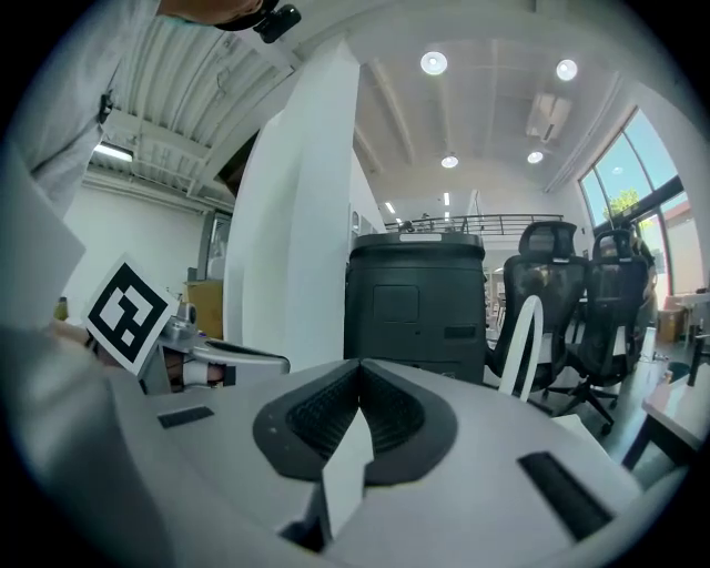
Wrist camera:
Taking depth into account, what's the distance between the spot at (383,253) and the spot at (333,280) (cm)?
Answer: The distance is about 19.5 centimeters.
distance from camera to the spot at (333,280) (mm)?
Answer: About 504 millimeters.
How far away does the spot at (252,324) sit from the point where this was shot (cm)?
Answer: Approximately 40.2 centimeters.
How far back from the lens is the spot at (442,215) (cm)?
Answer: Its depth is about 540.5 centimeters.
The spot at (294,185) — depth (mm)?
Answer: Maybe 369 millimeters.
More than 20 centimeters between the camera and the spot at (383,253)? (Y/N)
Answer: Y
